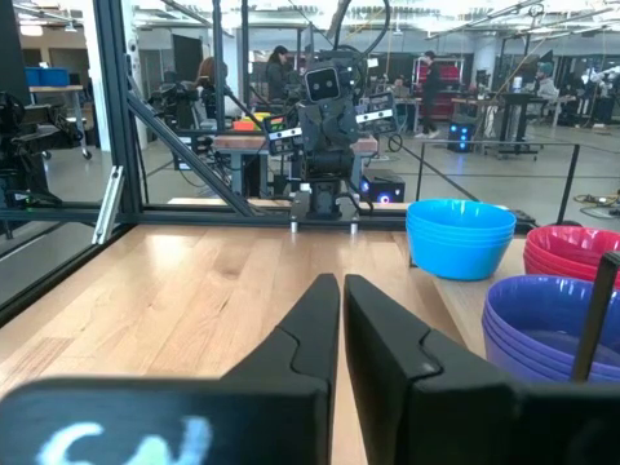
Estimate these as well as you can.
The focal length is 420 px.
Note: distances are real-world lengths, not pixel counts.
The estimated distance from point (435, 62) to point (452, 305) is 441 cm.
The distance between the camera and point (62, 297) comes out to 53 cm.
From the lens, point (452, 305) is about 50 cm away.
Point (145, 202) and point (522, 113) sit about 453 cm from each other.
